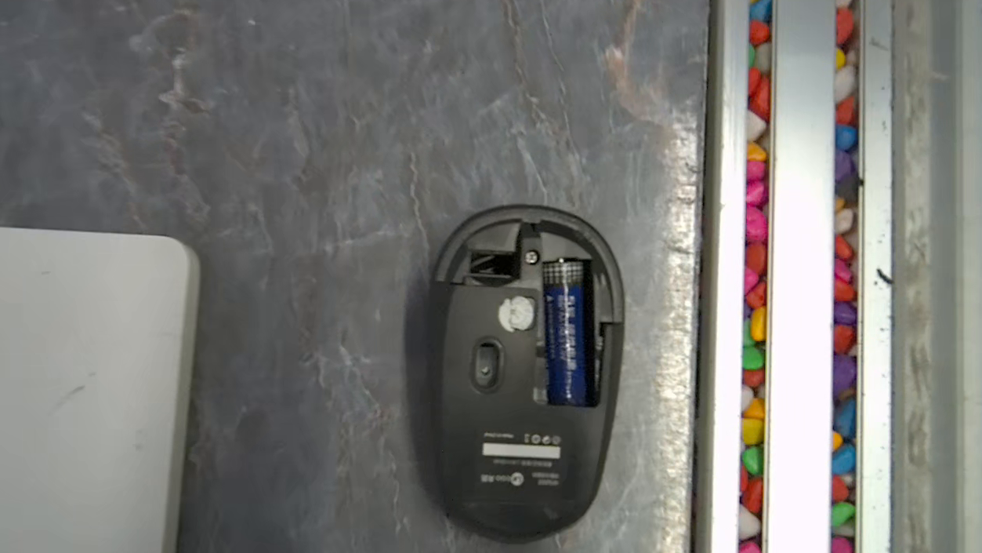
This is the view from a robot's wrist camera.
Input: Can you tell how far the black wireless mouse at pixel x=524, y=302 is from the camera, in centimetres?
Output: Approximately 16 centimetres
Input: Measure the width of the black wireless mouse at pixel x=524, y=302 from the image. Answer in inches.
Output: Approximately 2 inches
